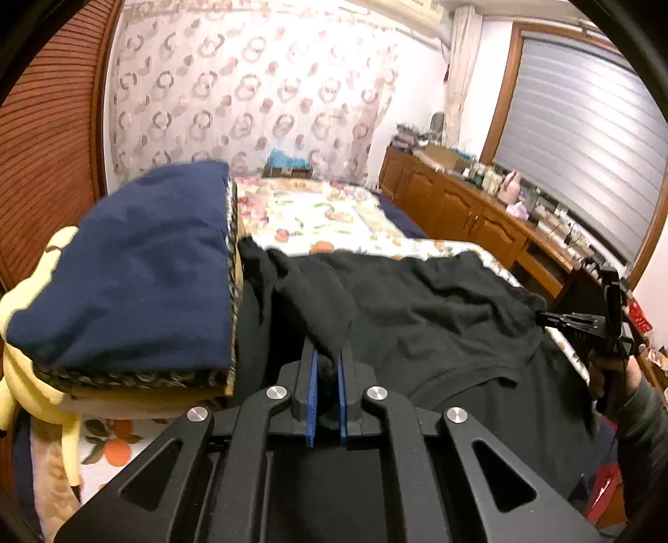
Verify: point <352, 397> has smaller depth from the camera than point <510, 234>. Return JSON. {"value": true}
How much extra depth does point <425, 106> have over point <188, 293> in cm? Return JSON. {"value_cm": 173.8}
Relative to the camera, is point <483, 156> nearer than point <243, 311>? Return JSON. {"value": false}
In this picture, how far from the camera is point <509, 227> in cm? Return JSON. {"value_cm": 118.6}
